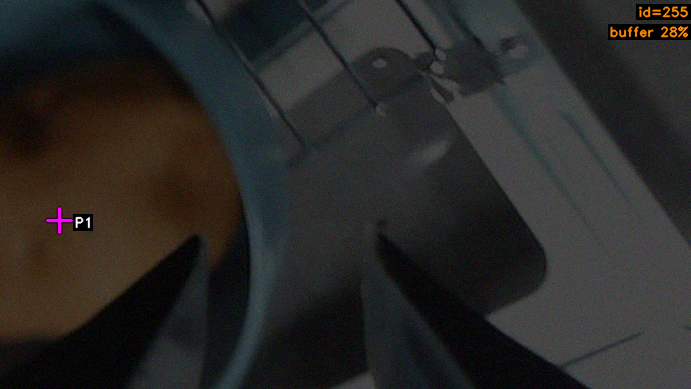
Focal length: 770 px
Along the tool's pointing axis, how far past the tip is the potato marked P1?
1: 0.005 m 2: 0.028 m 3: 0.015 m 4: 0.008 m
2

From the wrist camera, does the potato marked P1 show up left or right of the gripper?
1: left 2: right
1

